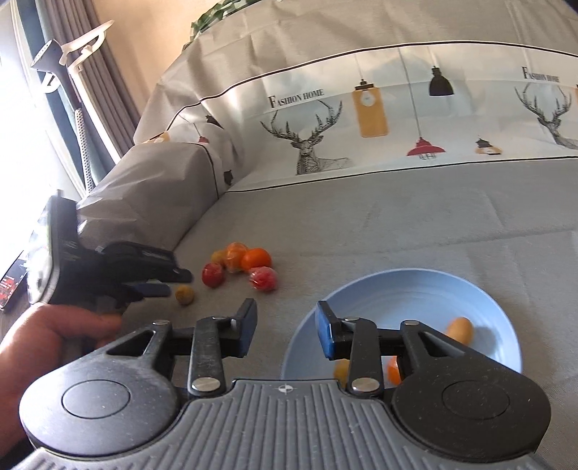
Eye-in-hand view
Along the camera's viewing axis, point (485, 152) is 0.40 metres out.
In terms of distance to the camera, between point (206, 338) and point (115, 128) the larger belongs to point (115, 128).
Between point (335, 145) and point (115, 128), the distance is 0.80 metres.
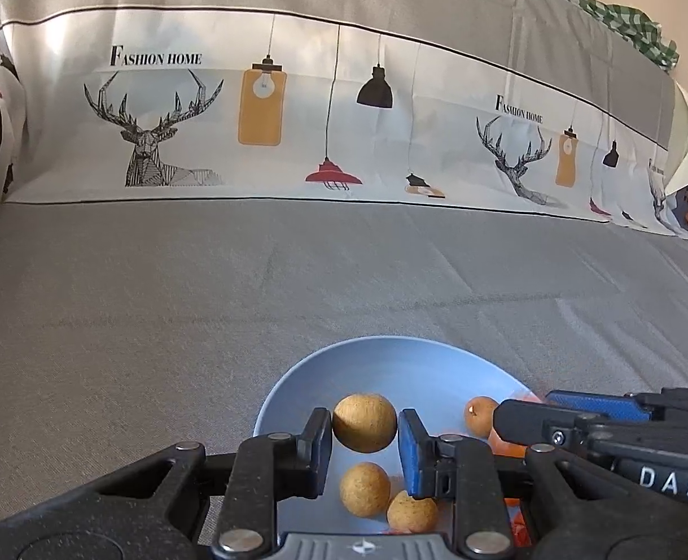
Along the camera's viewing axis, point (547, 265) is 0.50 metres out.
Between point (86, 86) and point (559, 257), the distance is 0.69 metres.
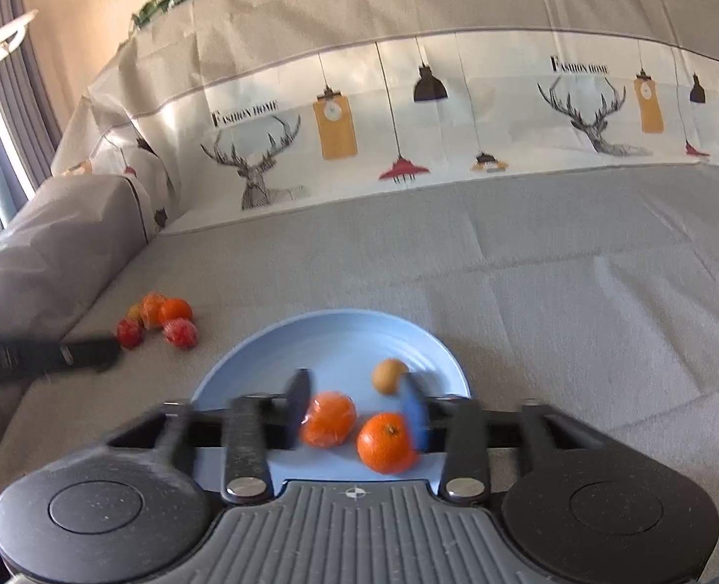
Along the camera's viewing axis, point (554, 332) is 0.27 metres out.
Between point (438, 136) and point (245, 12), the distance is 0.42 metres.
